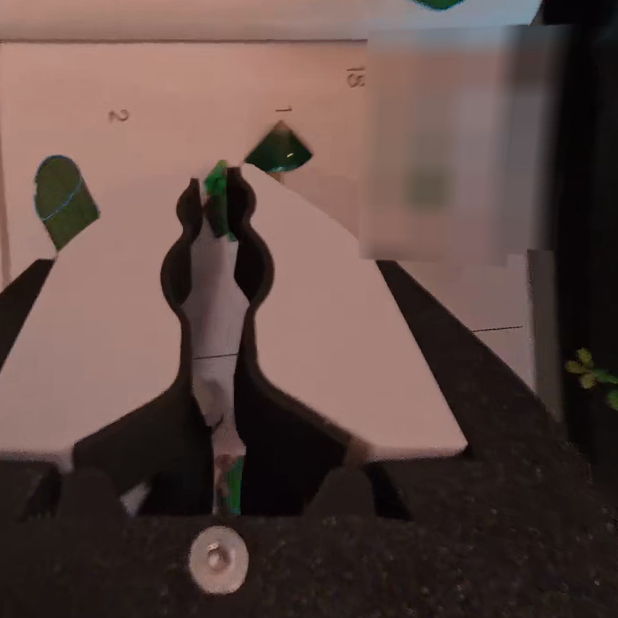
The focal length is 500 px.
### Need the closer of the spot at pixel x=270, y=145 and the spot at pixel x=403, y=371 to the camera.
The spot at pixel x=403, y=371, I think.

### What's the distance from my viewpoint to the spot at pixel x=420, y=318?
Estimated at 8.8 cm.

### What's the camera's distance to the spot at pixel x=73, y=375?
7.0 cm or so.

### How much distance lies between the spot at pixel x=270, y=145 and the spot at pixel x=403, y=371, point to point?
About 9.7 cm.

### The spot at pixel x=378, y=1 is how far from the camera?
The depth is 14.4 cm.

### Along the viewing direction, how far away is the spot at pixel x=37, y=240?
Its depth is about 13.3 cm.

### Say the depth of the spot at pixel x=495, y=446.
It's 7.3 cm away.

